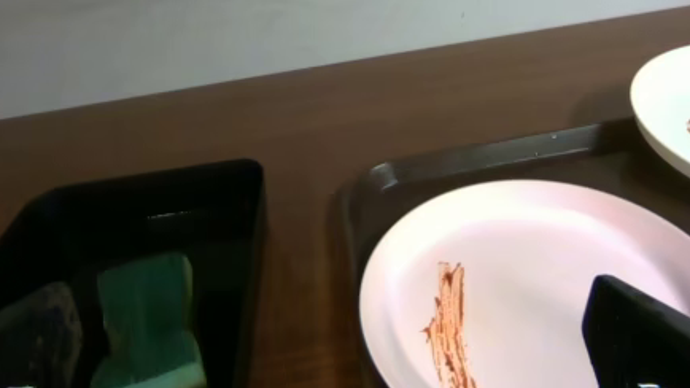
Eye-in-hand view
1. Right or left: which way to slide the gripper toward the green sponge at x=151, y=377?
Left
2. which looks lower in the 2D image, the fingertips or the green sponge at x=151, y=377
The green sponge at x=151, y=377
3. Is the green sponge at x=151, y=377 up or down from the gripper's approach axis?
Down
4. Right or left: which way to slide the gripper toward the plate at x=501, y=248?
Right
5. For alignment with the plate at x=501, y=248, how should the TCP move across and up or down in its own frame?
Right 0.104 meters, down 0.138 meters
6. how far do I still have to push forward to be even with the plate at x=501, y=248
0.184 meters
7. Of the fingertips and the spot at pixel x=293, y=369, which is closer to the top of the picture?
The fingertips
